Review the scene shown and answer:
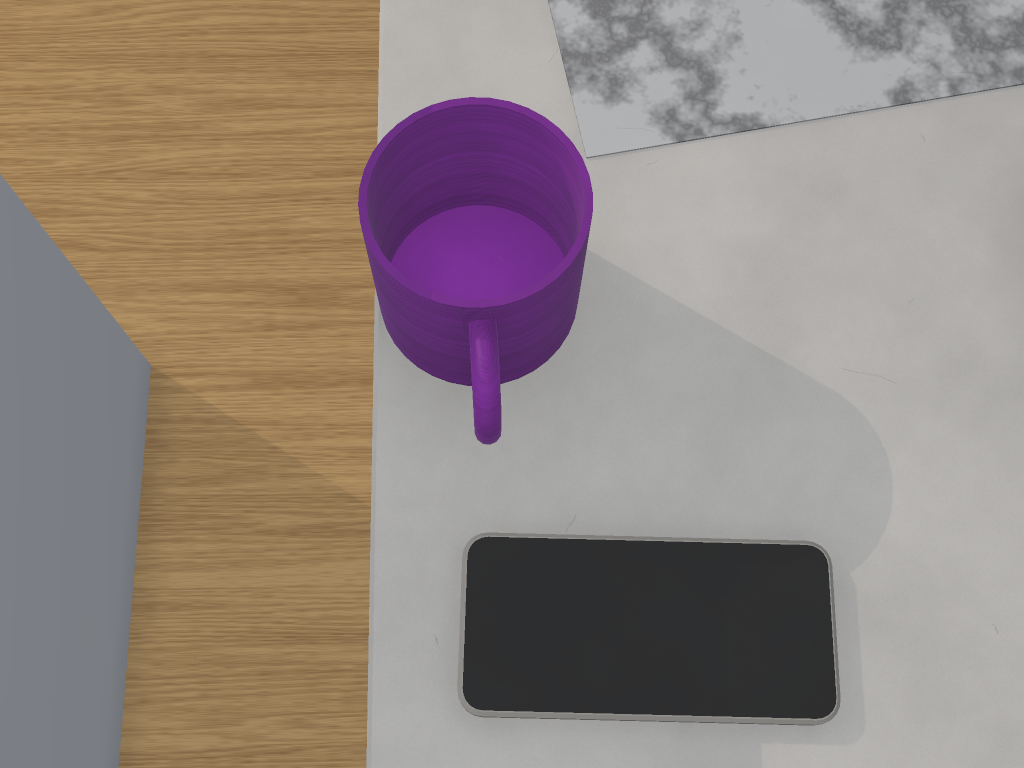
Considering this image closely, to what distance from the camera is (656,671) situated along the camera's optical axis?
45.1cm

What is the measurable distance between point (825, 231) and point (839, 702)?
0.196 metres

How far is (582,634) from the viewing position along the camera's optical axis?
1.494 ft

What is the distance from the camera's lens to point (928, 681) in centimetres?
45.9

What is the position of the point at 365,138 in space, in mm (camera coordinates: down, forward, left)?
(-317, 1571, 189)

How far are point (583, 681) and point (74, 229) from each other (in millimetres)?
1255

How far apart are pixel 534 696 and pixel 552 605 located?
0.034 metres

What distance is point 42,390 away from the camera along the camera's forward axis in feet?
3.638

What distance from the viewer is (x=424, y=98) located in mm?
539

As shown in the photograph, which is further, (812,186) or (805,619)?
(812,186)

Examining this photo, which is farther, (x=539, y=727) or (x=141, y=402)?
(x=141, y=402)

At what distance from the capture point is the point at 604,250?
1.693 ft

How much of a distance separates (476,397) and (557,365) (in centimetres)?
8.2

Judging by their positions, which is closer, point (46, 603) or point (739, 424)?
point (739, 424)

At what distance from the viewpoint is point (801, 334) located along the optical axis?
1.656 feet

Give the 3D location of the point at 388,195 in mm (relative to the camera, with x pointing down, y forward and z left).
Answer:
(-72, 466, 47)

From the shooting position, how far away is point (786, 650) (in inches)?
17.89
